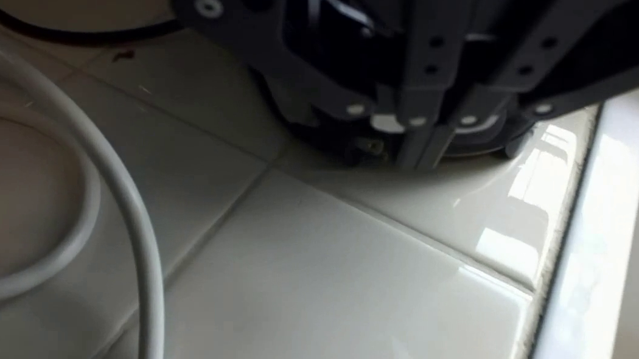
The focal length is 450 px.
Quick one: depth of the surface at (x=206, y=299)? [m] 0.157 m or so.
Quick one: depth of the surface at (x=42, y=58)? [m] 0.224 m or so.
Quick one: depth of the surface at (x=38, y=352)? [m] 0.146 m or so.
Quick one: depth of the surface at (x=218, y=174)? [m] 0.187 m or so.
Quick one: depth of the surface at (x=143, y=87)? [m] 0.214 m or so.
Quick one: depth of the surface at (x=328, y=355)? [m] 0.148 m or so.
